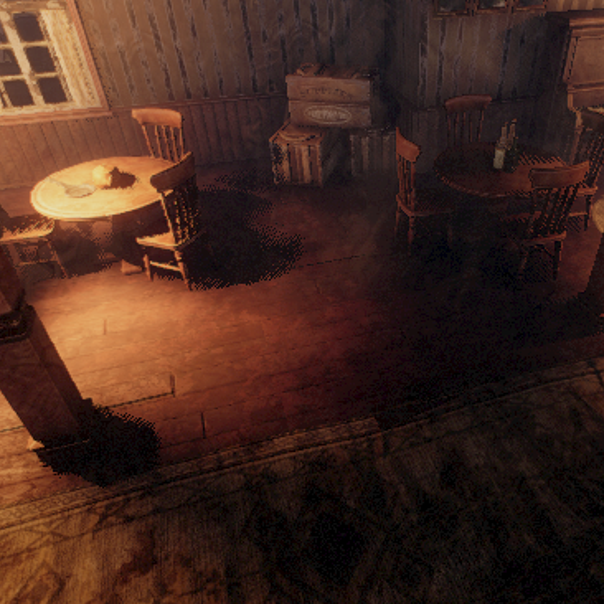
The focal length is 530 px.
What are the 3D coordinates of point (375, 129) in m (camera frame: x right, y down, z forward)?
(1.01, -2.23, 7.05)

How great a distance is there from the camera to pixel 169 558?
3.16m

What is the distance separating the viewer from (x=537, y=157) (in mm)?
5528

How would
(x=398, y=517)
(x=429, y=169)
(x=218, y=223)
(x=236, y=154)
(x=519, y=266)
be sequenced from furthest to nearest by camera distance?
(x=236, y=154), (x=429, y=169), (x=218, y=223), (x=519, y=266), (x=398, y=517)

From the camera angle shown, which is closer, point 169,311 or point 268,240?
point 169,311

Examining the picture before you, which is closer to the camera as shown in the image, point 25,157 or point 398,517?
point 398,517

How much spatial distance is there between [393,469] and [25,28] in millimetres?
12271

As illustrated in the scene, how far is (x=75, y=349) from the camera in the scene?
4.93 m

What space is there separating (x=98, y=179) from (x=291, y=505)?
375 centimetres

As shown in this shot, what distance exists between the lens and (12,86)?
888 cm

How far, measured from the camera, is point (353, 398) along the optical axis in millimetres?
4073

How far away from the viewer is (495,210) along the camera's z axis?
5605mm

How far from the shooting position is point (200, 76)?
7.52 m

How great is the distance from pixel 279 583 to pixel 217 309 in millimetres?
2804

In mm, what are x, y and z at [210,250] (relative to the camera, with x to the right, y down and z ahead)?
(-877, -501, 5606)

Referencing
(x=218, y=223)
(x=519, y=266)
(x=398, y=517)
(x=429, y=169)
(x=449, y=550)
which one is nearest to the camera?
(x=449, y=550)

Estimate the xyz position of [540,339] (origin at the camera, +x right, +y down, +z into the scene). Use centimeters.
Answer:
(211, 33, 439)

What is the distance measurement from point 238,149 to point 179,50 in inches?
55.2

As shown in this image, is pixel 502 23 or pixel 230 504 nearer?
pixel 230 504

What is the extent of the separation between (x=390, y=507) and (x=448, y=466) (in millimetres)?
511

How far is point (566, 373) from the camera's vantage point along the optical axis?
3974mm

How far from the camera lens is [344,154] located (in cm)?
769

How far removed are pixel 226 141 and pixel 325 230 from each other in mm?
2597
